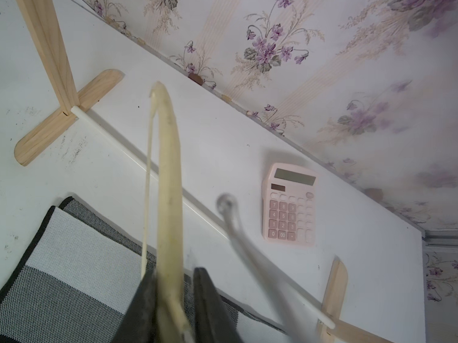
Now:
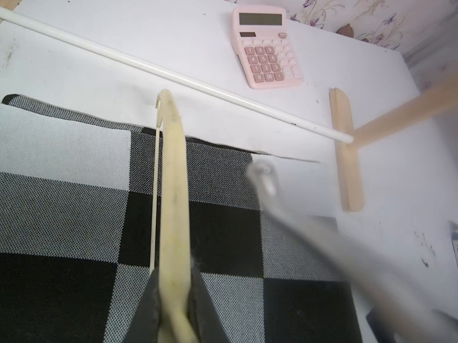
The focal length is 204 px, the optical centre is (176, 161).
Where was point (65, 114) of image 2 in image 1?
[102, 226]
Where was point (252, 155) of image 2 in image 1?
[239, 314]
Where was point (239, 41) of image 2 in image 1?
[268, 192]
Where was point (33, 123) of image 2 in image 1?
[76, 230]
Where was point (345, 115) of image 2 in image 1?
[337, 295]
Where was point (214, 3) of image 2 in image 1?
[261, 133]
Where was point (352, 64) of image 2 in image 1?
[367, 235]
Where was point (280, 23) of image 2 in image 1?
[311, 184]
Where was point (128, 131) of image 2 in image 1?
[145, 259]
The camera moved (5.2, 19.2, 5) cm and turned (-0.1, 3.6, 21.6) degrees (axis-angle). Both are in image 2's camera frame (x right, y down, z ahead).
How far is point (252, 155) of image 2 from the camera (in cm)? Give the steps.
In image 1: (239, 314)
Lens distortion: small, but non-square pixels can throw off triangulation
Depth by eye ≈ 29.5 cm
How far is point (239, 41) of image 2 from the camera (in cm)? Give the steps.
In image 1: (268, 192)
Lens distortion: small, but non-square pixels can throw off triangulation
Depth by eye ≈ 36.7 cm
